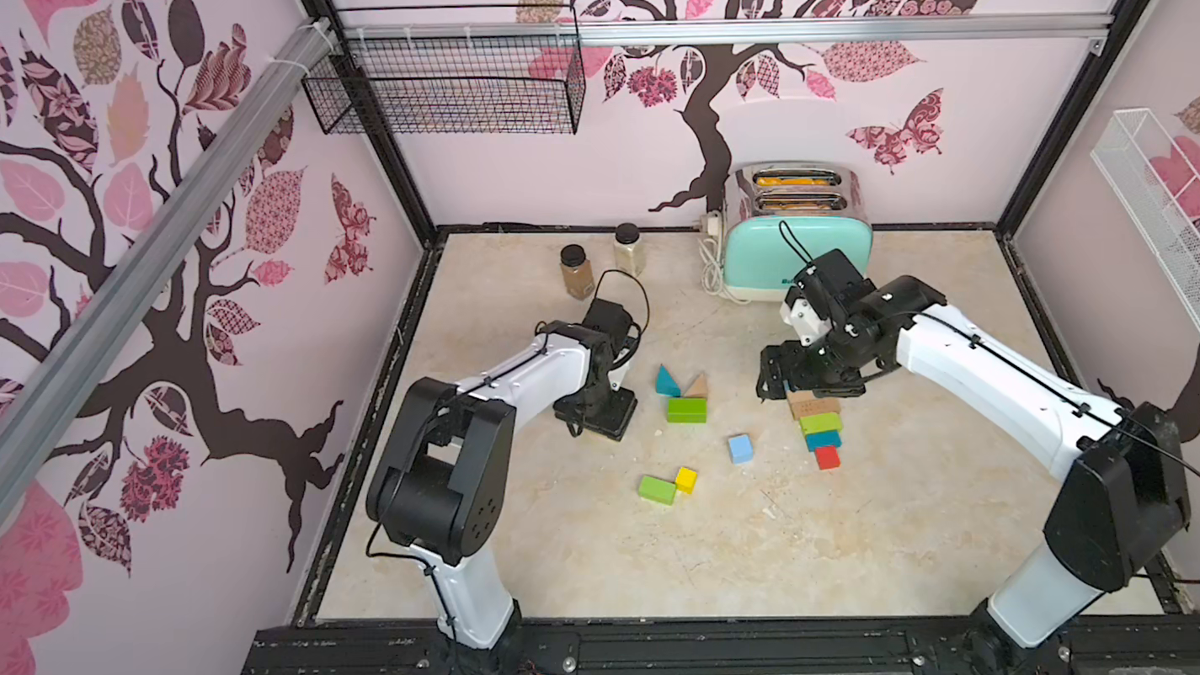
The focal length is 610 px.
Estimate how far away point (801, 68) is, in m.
1.023
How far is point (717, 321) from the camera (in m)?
1.099
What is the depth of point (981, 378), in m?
0.525
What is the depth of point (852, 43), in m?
0.994
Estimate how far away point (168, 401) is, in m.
0.659
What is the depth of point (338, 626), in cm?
81.0
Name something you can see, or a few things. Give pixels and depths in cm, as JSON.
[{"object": "teal block", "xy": [814, 441], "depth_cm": 94.5}, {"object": "green block", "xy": [662, 491], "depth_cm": 88.6}, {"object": "black base rail", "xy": [1161, 668], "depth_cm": 74.6}, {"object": "white toaster power cable", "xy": [710, 241], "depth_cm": 110.1}, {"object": "brown spice jar black lid", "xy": [579, 278], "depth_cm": 108.1}, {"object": "black wire basket", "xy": [354, 89], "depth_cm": 98.5}]
